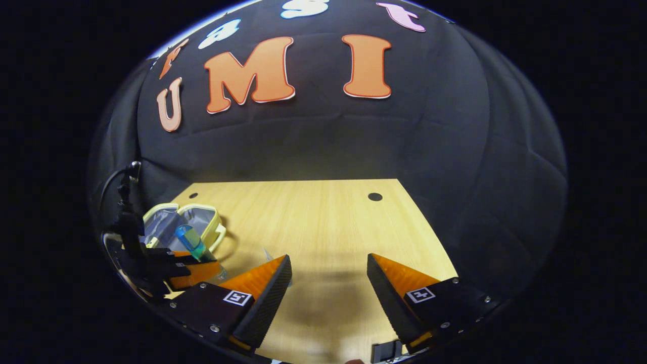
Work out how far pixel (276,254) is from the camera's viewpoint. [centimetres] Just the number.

35.8

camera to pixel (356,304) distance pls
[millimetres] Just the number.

233

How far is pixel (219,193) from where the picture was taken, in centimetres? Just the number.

61.1

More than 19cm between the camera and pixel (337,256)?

yes

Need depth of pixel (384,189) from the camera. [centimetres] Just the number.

58.6

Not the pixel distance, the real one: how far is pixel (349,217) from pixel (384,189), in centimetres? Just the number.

21.3

